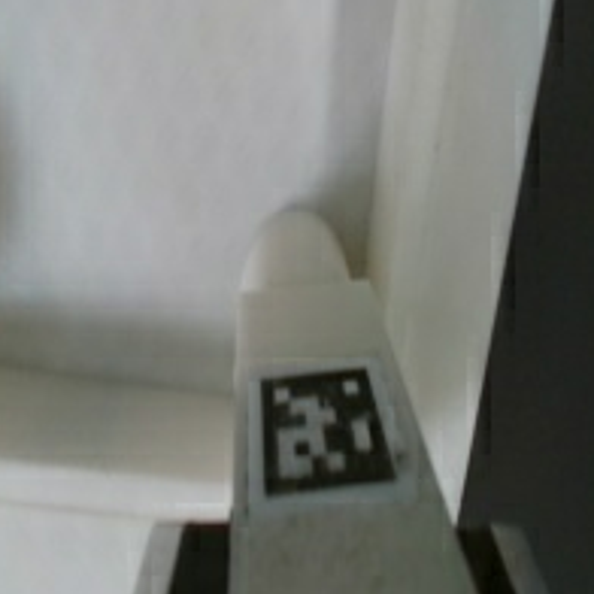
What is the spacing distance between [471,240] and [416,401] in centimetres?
2.6

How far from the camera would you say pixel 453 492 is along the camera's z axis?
0.424 ft

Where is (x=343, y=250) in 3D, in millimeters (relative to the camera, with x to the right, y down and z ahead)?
(14, -8, 138)

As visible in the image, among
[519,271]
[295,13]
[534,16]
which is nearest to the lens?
[534,16]

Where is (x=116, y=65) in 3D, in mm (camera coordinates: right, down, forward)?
(-46, -33, 123)

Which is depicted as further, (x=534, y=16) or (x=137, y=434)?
(x=137, y=434)

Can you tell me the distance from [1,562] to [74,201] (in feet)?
0.184

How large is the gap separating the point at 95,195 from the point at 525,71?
4.24 inches

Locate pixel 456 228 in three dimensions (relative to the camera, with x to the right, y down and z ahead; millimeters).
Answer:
(37, -9, 112)

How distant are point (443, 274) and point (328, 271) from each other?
0.099 ft

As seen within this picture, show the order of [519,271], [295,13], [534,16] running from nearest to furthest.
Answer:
1. [534,16]
2. [295,13]
3. [519,271]

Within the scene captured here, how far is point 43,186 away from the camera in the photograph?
0.421ft

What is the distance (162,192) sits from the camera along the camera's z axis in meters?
0.131

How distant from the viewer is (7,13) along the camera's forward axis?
11.8cm

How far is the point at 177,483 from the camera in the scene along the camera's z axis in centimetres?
12.4

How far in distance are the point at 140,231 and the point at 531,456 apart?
0.134 meters

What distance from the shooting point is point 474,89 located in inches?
4.13

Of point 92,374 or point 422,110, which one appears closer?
point 422,110

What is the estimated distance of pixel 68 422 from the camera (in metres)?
0.130

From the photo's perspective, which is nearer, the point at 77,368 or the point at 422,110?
the point at 422,110

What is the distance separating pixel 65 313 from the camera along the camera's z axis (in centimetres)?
13.6

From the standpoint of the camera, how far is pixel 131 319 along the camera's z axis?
0.454 feet
